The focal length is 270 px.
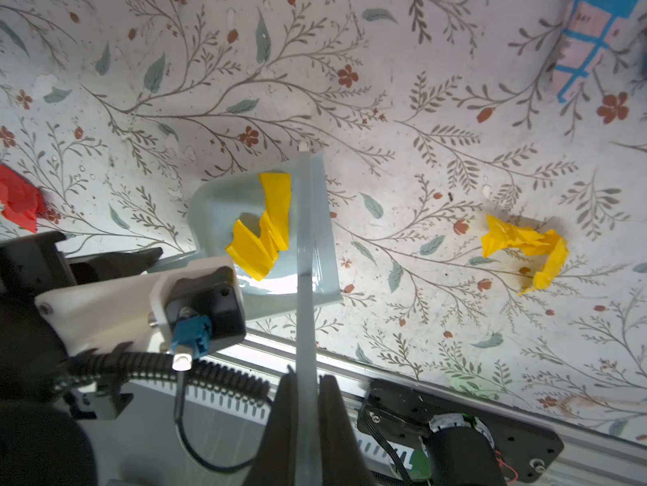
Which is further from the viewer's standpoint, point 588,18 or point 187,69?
point 187,69

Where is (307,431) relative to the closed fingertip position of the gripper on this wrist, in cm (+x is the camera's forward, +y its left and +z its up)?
(-2.0, -0.1, 0.0)

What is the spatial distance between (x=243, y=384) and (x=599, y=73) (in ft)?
0.907

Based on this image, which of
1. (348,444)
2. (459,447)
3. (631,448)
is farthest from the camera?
(631,448)

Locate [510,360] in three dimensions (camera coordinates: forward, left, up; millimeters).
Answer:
(272, -178, -105)

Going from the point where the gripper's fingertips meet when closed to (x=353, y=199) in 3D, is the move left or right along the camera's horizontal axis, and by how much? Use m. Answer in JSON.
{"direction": "right", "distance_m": 0.031}

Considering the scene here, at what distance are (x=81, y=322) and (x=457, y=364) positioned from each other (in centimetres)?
30.4

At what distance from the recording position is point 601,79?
186 mm

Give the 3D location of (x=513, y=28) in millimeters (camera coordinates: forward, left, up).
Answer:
(180, -123, 131)

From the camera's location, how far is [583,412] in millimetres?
284

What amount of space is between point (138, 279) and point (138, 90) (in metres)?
0.171

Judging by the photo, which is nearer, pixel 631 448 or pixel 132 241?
pixel 132 241

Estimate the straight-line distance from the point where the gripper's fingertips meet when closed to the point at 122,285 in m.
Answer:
0.107

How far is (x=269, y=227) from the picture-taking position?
0.220 meters

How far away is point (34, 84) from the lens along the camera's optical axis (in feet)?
0.737

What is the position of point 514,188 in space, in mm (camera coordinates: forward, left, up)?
(216, -146, 39)

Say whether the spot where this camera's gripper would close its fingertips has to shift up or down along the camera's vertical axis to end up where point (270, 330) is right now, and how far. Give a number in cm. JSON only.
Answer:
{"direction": "down", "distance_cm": 3.9}

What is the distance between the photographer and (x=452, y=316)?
0.858 ft

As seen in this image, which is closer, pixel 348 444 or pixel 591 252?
pixel 348 444

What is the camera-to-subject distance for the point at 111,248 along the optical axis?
0.913 feet

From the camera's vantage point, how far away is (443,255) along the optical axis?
0.241 m

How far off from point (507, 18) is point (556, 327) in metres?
0.237

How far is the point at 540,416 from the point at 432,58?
336 mm

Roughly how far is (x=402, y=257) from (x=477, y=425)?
191 mm

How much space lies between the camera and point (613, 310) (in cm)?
24.3

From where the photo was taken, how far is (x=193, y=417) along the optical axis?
35.7 centimetres

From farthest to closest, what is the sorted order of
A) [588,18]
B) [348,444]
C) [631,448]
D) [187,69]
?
1. [631,448]
2. [187,69]
3. [588,18]
4. [348,444]
